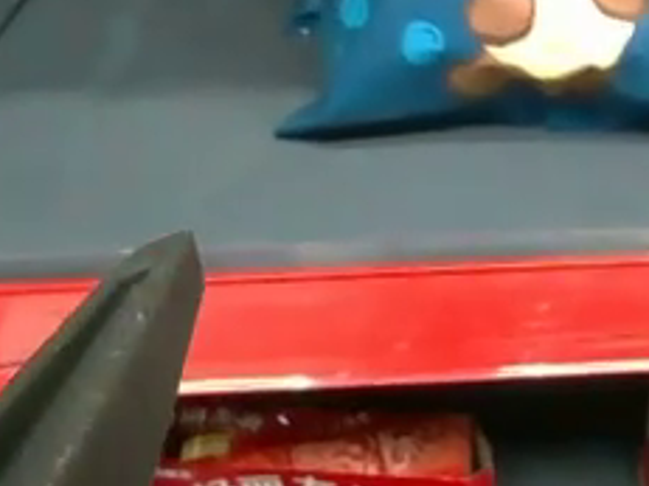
The spot at pixel (321,422) — depth? 0.641 m.
For this image, determine the depth of the spot at pixel (473,226). 0.313 m.
I'd like the distance from the camera to the spot at pixel (268,352). 0.314 m.
depth from camera for the spot at pixel (23,46) 0.457 m.
Please identify which of the spot at pixel (290,110) and the spot at pixel (192,459) is nearest the camera. The spot at pixel (290,110).
